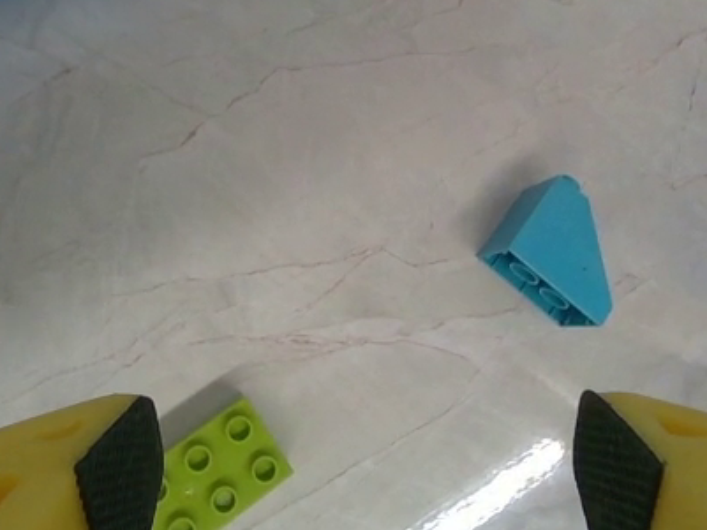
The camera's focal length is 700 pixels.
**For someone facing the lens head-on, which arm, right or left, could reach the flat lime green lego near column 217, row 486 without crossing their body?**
Right.

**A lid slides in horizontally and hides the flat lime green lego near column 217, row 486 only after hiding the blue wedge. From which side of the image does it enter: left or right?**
Right.

